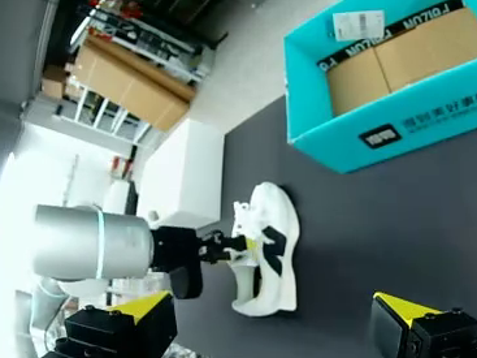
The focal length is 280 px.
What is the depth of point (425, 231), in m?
0.39
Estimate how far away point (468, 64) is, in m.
0.24
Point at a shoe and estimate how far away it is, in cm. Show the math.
Location: (265, 221)
Edges: (261, 316), (266, 183)
Size in pixels = sqrt((266 - 261)^2 + (316 - 183)^2) = 133 px
Physical size: about 27.6 cm
Depth = focal length * physical size / size in pixels = 280 * 27.6 / 133 = 58.1 cm
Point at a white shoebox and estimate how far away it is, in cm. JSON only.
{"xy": [182, 173], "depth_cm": 73.5}
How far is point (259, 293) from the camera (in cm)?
50.0
